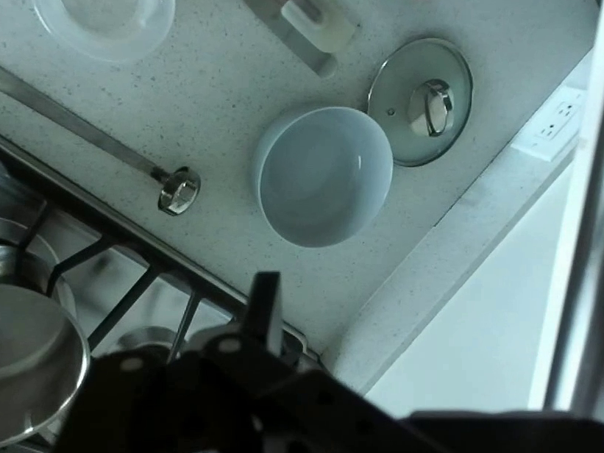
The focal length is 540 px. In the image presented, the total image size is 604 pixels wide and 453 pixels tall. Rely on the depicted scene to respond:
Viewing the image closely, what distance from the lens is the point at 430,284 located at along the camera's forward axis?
785 mm

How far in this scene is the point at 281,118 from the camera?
0.615 meters

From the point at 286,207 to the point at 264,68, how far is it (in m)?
0.170

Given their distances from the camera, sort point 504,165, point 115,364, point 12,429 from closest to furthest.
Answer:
1. point 115,364
2. point 12,429
3. point 504,165

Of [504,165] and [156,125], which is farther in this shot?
[504,165]

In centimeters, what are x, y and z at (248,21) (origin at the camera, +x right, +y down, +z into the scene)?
(-5.8, -22.3, 59.5)

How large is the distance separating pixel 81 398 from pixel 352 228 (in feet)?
1.976

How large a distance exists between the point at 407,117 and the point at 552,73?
0.279 m

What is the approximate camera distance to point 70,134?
565 millimetres

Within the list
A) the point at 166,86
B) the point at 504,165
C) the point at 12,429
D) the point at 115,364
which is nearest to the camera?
the point at 115,364

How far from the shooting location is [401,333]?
77.2cm

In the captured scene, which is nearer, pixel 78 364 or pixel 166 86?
pixel 78 364

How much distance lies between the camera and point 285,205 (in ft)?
2.243

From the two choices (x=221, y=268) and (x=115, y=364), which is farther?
(x=221, y=268)

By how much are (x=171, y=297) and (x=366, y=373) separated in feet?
0.980

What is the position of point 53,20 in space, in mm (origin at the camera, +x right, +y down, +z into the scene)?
(-233, -193, 520)

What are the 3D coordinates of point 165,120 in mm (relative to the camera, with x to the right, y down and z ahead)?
(-149, -116, 600)

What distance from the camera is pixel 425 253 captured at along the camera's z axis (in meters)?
0.821

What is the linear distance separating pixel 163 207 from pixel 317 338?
1.124 ft

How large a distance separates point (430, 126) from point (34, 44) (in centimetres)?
47.0

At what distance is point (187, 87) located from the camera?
0.595m

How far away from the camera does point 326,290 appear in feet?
2.607

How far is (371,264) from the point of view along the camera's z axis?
0.812 meters
